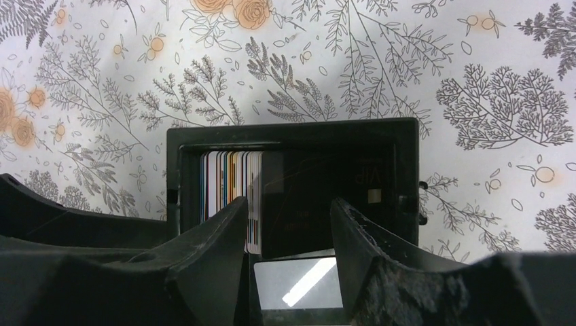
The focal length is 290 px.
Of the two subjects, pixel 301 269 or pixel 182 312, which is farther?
pixel 301 269

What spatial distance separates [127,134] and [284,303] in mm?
191

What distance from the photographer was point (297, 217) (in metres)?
0.152

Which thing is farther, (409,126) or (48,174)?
(48,174)

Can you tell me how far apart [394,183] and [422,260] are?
0.181 feet

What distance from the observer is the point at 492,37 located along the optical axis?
0.175 metres

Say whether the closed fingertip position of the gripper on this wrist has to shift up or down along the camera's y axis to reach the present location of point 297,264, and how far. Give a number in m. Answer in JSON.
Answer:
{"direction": "down", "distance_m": 0.052}

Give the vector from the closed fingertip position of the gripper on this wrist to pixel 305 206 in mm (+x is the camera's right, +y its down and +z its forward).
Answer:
(8, 2, 4)

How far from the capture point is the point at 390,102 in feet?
0.629

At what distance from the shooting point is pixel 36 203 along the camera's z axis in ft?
0.637

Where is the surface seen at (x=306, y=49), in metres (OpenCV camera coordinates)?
(0.011, -0.083, 0.207)

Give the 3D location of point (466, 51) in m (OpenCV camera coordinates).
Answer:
(0.108, -0.071, 0.179)

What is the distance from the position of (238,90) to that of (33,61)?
0.745 feet

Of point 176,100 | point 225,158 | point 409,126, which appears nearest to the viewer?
point 409,126

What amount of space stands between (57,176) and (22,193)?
100mm

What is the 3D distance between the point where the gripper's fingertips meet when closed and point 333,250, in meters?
0.041

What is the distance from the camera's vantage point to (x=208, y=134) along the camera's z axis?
142 mm

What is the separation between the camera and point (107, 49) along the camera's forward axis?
10.19 inches

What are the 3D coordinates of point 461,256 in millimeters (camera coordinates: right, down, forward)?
(106, 56, 181)

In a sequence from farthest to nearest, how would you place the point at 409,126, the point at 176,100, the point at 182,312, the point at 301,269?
the point at 176,100 → the point at 301,269 → the point at 409,126 → the point at 182,312

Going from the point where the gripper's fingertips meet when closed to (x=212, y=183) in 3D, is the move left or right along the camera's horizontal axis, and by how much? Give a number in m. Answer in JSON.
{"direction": "left", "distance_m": 0.040}

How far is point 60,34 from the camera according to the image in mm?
275

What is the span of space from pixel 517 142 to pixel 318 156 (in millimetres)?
122

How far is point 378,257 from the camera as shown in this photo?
7.2 centimetres

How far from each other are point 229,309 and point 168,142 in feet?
0.284

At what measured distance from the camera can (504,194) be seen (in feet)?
0.572

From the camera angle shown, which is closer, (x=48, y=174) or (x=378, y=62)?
(x=378, y=62)
